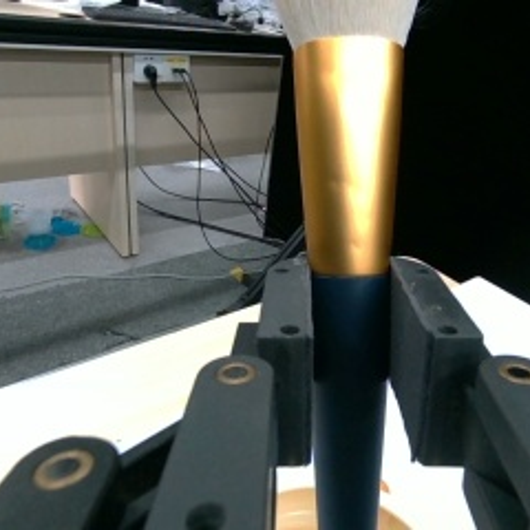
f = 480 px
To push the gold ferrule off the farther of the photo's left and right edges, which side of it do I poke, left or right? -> right
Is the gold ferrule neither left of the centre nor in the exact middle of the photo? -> yes
